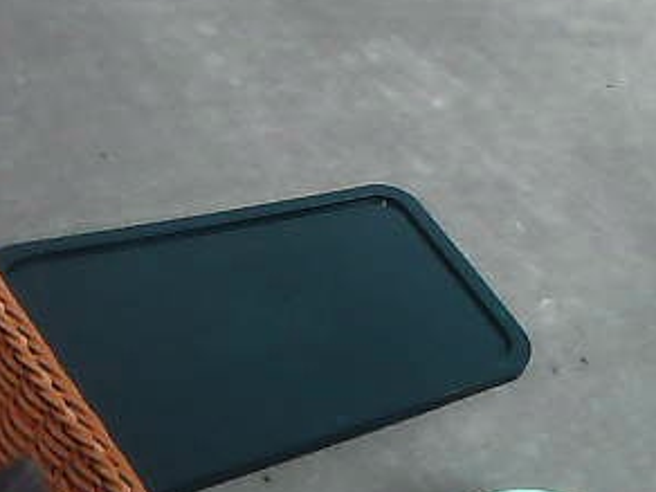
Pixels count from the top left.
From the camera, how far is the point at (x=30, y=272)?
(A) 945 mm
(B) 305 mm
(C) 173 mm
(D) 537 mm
(D) 537 mm
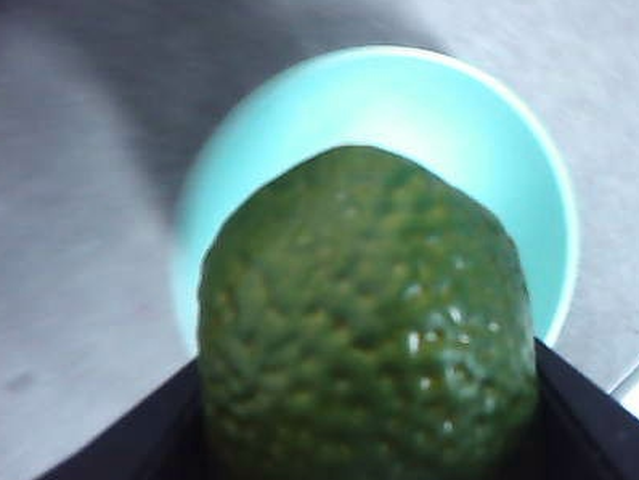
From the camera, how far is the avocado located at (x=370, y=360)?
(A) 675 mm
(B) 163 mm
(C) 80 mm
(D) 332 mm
(C) 80 mm
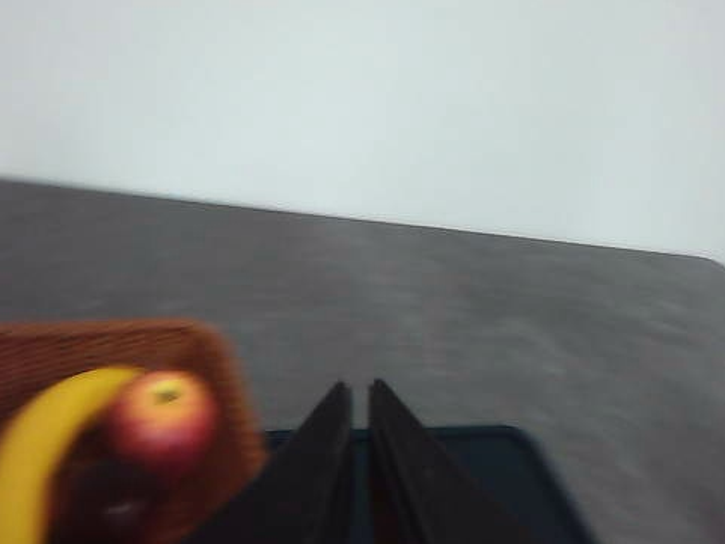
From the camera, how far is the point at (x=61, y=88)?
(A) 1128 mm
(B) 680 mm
(B) 680 mm
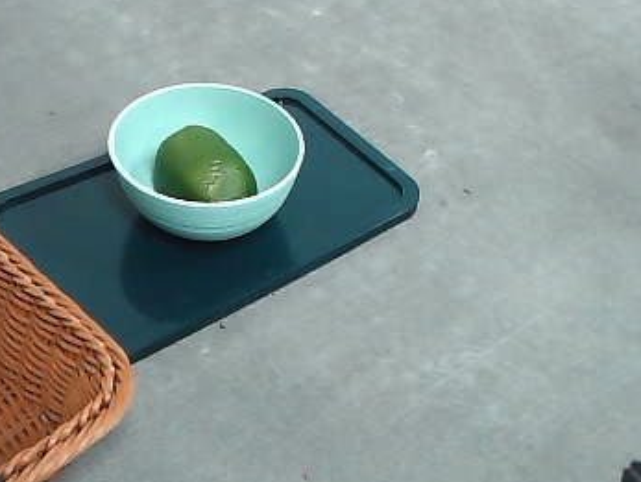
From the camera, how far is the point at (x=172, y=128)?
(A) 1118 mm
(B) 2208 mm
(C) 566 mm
(C) 566 mm
